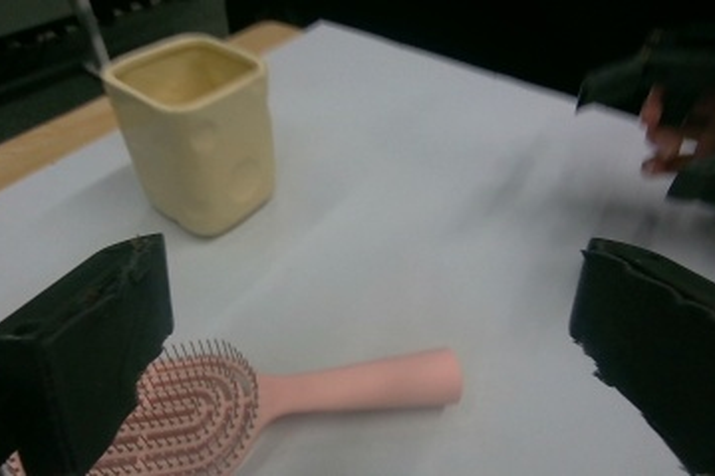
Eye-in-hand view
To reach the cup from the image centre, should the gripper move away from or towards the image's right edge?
Away from

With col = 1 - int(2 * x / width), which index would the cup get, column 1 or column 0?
Column 1

